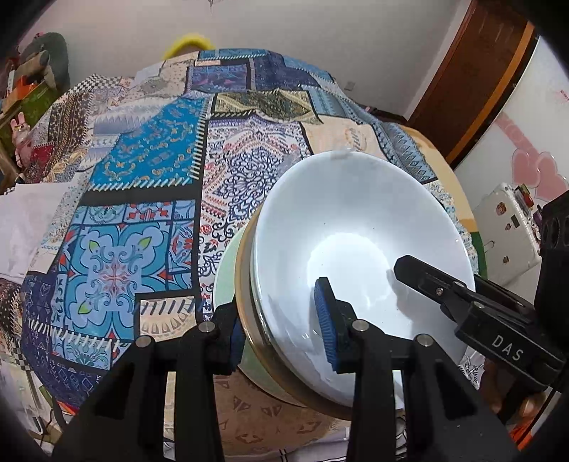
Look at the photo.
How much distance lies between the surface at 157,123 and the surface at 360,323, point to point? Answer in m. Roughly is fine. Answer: about 0.41 m
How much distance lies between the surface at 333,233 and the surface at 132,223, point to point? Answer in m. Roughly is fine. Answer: about 0.22 m
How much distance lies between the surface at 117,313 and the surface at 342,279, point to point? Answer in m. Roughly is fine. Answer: about 0.20 m
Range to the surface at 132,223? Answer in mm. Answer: about 207 mm
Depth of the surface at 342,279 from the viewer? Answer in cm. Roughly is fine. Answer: about 14 cm
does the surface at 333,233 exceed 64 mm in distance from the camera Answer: yes
